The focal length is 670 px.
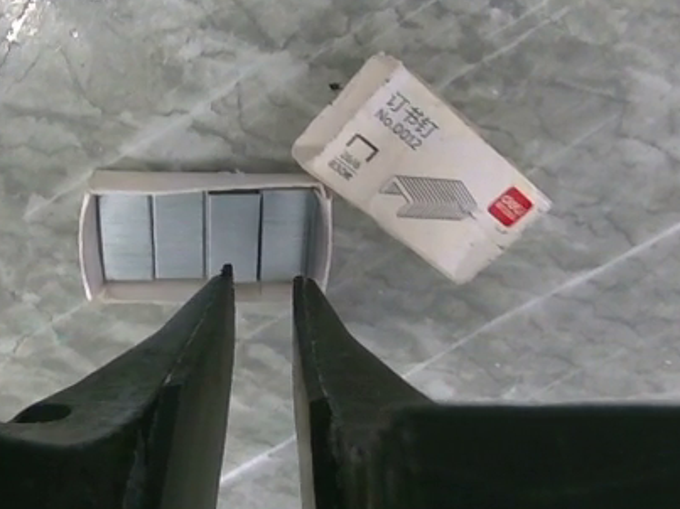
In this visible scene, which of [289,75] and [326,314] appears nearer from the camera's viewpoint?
[326,314]

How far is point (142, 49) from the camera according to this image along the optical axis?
0.143 meters

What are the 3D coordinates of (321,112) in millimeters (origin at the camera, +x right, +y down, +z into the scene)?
(-5, -34, 158)

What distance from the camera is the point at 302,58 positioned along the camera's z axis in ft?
0.493

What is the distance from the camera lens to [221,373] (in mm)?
117

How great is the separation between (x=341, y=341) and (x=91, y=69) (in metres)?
0.088

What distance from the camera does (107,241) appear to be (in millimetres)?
160

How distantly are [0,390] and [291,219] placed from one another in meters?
0.100

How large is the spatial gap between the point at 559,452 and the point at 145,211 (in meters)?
0.137

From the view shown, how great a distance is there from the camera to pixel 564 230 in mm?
187

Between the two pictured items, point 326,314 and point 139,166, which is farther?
point 139,166

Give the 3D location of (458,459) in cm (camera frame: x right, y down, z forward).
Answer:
(0.6, 1.0, 3.4)

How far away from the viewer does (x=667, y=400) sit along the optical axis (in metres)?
0.230

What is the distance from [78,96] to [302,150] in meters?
0.053

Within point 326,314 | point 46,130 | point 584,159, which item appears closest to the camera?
point 326,314

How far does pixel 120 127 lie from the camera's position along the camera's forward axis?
0.152 m

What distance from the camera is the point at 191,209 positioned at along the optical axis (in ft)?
0.524

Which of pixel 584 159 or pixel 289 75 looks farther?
pixel 584 159

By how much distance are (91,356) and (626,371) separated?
164mm

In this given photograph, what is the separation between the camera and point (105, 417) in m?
0.071

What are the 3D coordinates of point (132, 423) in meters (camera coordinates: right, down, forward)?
(-0.021, 0.017, 0.068)

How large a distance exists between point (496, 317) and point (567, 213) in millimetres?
37

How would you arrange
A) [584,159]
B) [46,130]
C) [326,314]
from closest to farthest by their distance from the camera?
[326,314] → [46,130] → [584,159]
